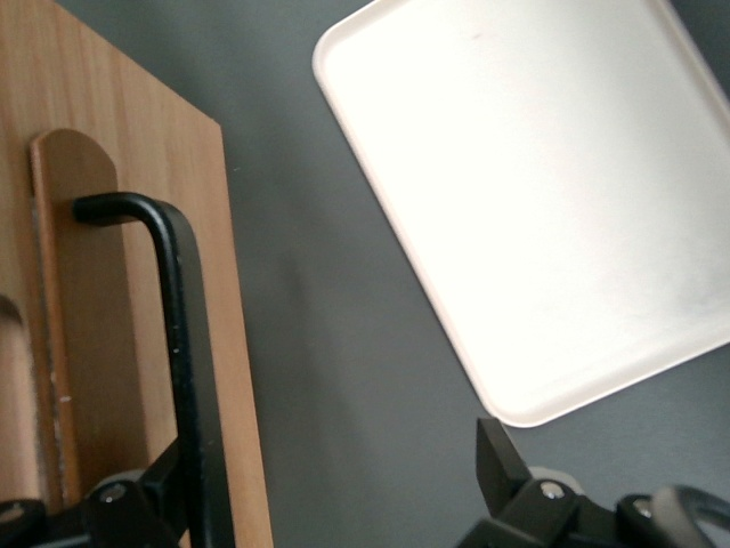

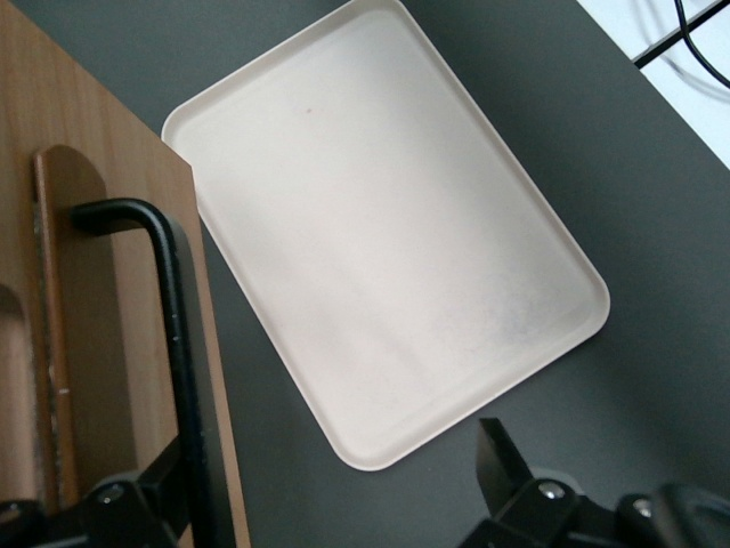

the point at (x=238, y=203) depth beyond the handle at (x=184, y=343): 29.1 centimeters
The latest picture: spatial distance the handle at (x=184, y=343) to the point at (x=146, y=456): 6.0 centimeters
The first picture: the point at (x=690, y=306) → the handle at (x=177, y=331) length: 38.1 centimeters
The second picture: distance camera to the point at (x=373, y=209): 40.4 centimeters
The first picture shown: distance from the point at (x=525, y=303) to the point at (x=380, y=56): 24.9 centimeters
